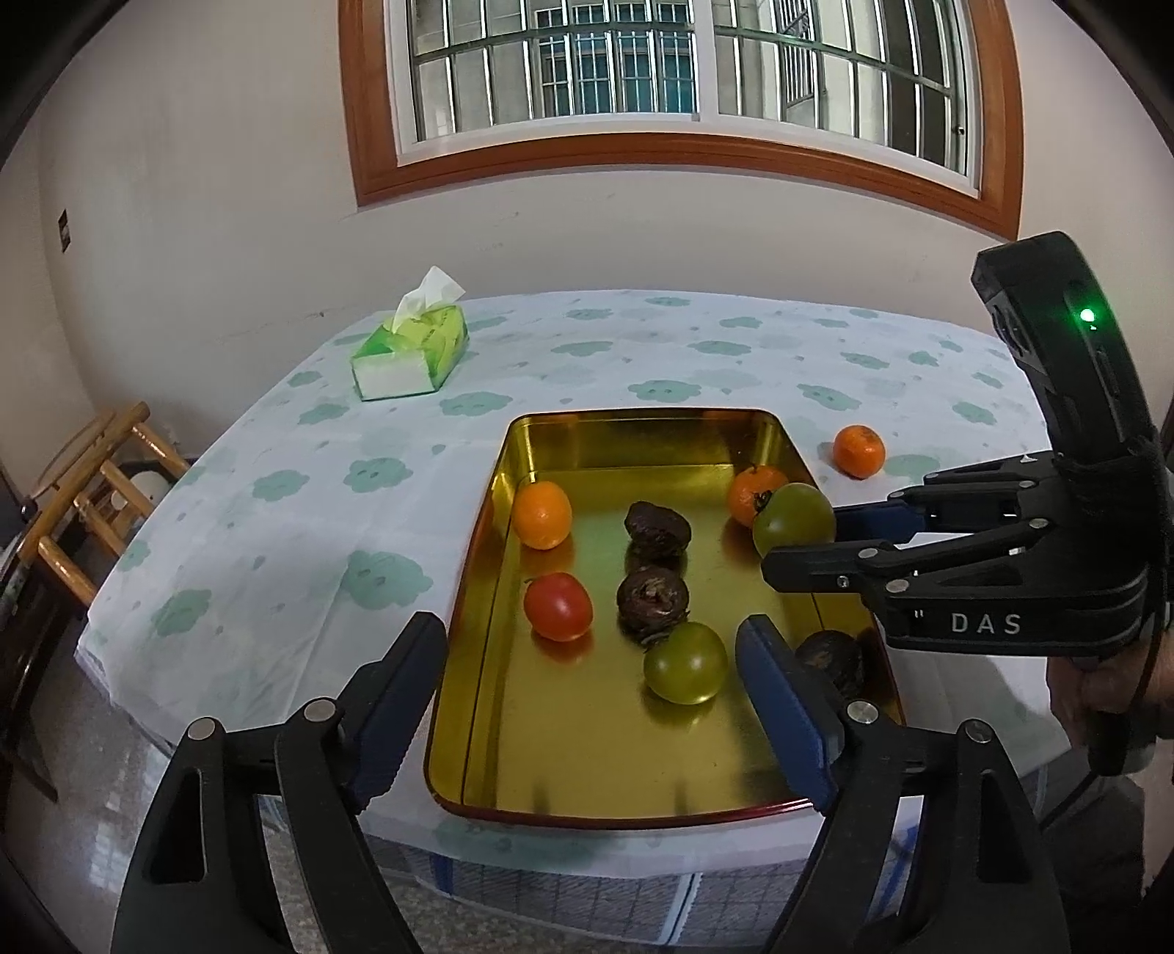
xyz of the green tissue pack relative to the camera, in centimeters, axes x right, y down, z forward. [-17.2, -15.5, 41.3]
